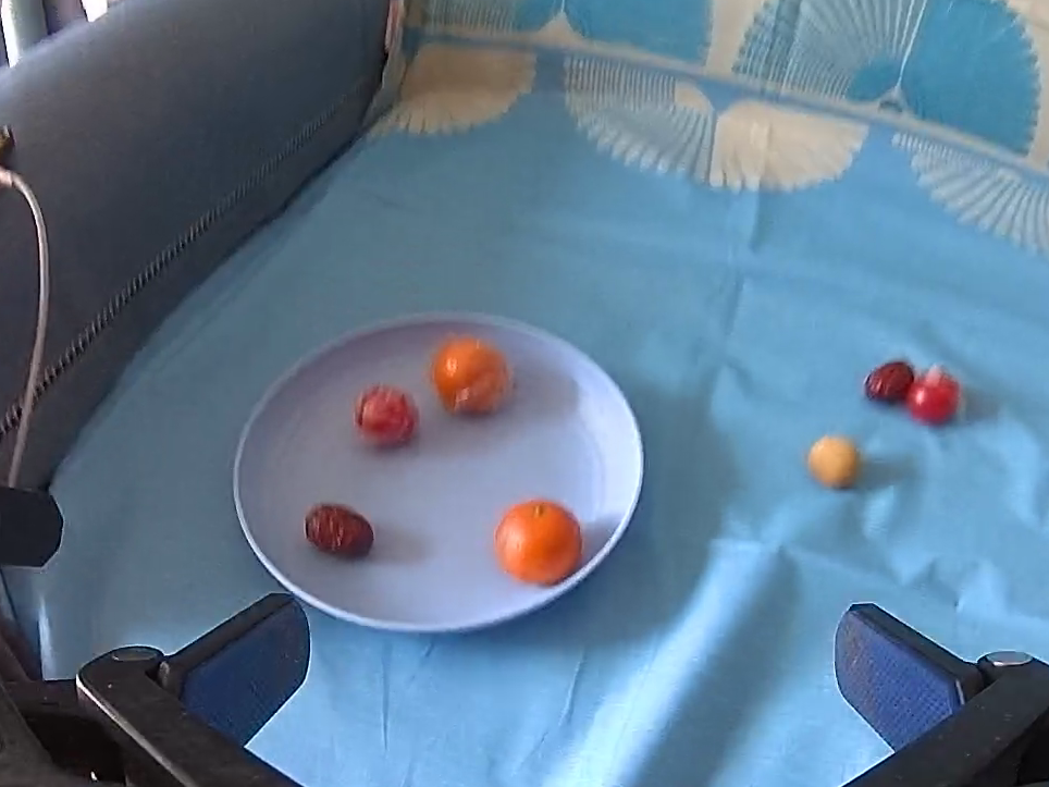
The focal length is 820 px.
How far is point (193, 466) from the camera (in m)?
0.40
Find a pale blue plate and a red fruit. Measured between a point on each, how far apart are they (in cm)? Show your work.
Pale blue plate: pixel (565, 439), depth: about 42.4 cm
Red fruit: pixel (341, 532), depth: about 36.2 cm
Offset across the image: about 11.1 cm
Depth offset = 42.4 - 36.2 = 6.2 cm
Distance = sqrt(offset across the image^2 + depth offset^2) = sqrt(11.1^2 + 6.2^2) = 12.7 cm
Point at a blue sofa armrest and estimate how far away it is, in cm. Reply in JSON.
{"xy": [165, 124], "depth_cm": 45.7}
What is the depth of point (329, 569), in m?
0.36
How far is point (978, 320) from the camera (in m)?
0.51
